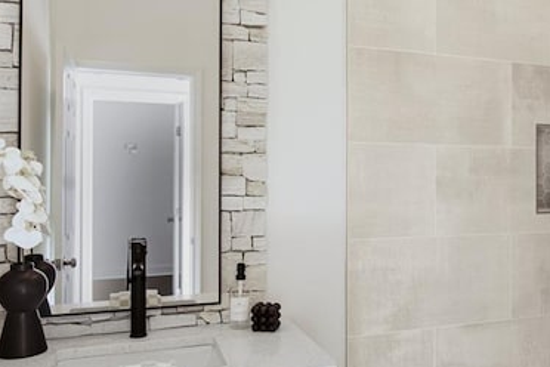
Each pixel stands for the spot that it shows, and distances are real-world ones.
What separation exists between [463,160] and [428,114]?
225 mm

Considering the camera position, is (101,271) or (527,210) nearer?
(101,271)

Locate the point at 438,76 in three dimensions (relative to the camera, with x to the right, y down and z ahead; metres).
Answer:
(0.60, -0.40, 2.03)

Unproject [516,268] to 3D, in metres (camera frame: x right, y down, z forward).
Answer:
(0.95, 0.33, 2.11)

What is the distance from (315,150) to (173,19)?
613 mm

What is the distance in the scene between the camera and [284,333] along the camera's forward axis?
67.5 inches

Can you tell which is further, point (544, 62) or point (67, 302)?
point (544, 62)

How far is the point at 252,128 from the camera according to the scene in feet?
6.16

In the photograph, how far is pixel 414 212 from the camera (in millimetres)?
2002

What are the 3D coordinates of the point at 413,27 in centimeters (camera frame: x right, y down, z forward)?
(50, -57, 201)

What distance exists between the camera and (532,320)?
2.12m

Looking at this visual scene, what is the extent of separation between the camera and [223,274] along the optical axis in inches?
73.1

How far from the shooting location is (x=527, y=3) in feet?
7.00

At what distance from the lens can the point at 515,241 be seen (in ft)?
6.91

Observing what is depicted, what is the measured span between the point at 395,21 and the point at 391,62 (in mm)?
151

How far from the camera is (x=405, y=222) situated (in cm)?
199

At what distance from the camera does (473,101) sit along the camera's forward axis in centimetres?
207

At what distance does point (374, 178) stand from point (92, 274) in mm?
969

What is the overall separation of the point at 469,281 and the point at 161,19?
1414 millimetres

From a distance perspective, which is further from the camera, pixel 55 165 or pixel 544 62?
pixel 544 62

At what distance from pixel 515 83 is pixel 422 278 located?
2.78 ft
